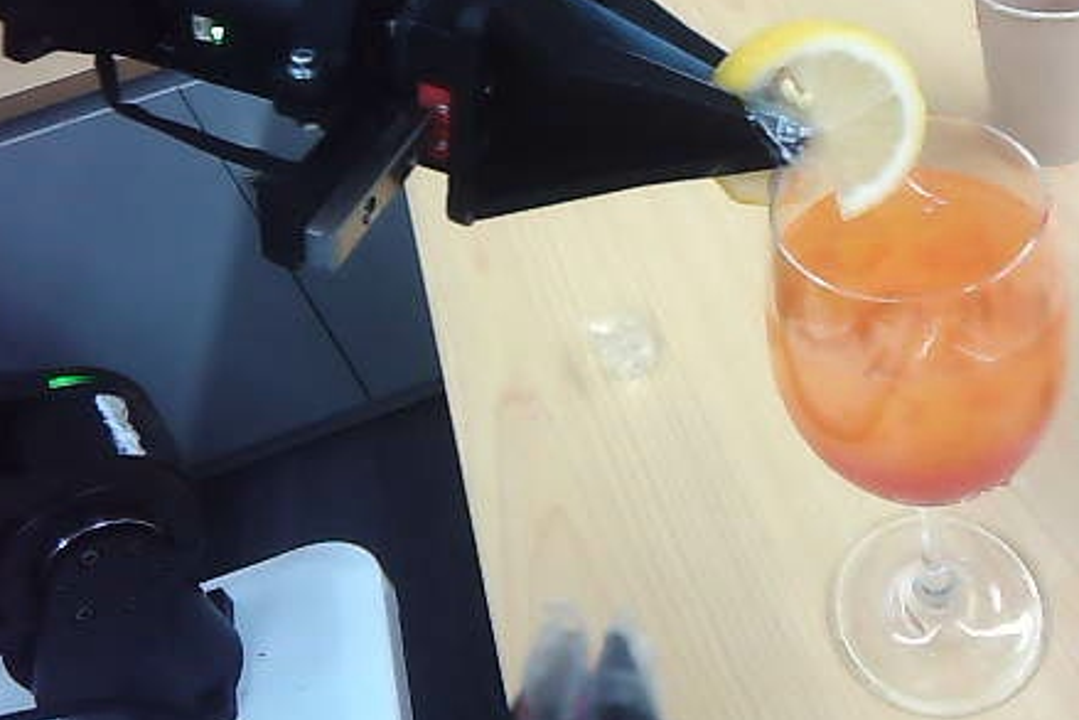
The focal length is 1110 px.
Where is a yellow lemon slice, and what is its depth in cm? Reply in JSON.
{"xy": [841, 77], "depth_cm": 26.1}
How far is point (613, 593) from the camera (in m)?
0.420
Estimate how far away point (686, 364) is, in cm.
49.2
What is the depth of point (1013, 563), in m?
0.399
